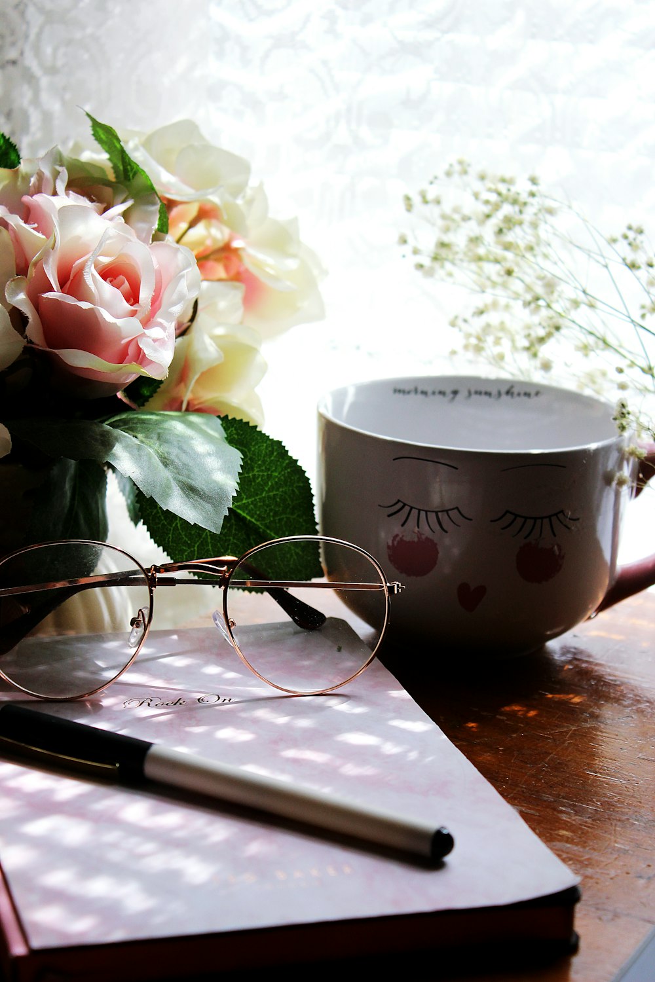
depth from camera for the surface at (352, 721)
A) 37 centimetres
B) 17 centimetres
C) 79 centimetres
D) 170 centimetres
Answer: A)
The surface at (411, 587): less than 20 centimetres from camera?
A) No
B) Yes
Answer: A)
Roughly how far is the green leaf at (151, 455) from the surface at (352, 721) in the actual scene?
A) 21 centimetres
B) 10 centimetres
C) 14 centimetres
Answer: B)
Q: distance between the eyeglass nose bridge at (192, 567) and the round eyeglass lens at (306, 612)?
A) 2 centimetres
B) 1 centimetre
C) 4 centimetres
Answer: C)
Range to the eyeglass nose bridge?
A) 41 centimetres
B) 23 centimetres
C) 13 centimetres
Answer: A)
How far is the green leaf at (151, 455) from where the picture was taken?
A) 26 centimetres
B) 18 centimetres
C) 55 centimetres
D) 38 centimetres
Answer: D)
